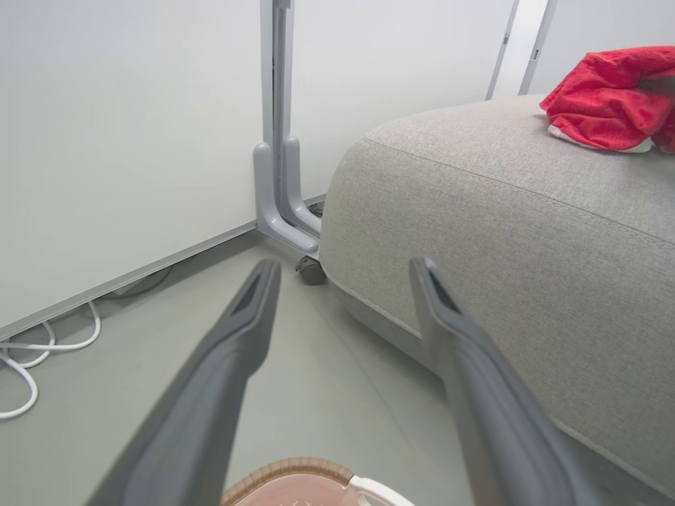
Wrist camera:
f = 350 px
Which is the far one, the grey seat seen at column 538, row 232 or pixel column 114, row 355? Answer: pixel column 114, row 355
